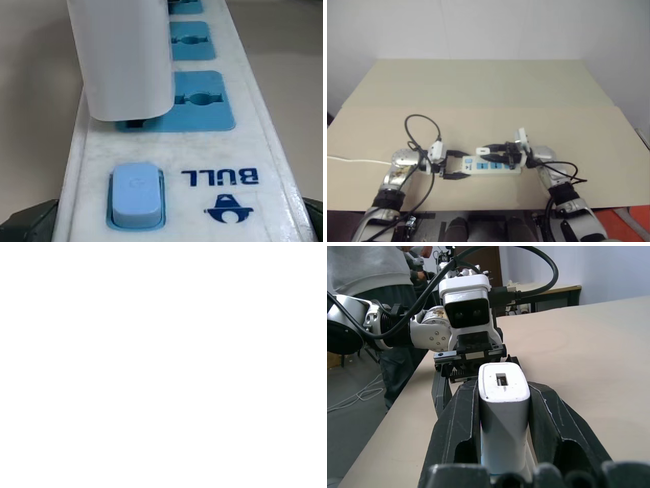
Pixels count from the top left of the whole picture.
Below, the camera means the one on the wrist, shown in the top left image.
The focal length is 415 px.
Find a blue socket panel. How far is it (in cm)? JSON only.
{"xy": [201, 100], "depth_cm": 12.6}
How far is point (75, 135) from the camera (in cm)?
11.5
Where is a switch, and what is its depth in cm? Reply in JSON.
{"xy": [136, 194], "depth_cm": 9.0}
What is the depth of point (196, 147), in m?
0.106
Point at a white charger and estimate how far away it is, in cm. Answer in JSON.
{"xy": [117, 25], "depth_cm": 9.0}
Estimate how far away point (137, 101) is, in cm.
10.4
